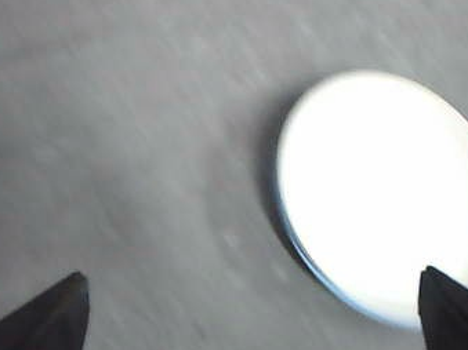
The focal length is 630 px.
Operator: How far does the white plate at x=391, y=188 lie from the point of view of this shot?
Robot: 20.4 inches.
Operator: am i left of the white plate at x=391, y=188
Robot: yes
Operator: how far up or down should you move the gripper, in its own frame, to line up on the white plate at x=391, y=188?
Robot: 5.9 inches down.
